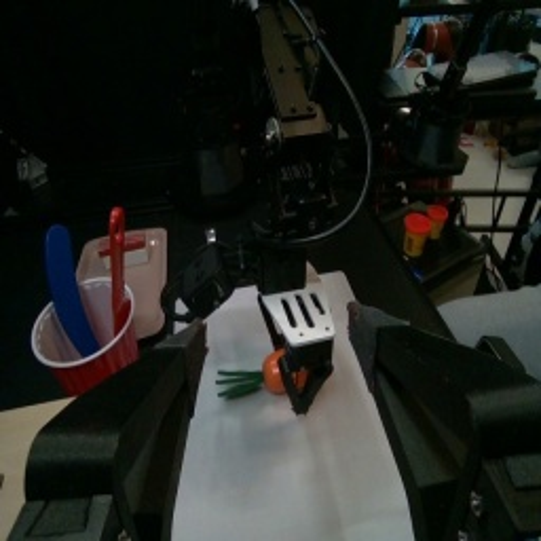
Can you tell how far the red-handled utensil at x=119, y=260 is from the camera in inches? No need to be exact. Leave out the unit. 14
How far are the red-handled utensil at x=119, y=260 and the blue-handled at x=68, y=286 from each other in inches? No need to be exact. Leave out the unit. 2
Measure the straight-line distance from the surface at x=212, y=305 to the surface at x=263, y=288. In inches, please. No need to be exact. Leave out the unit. 2
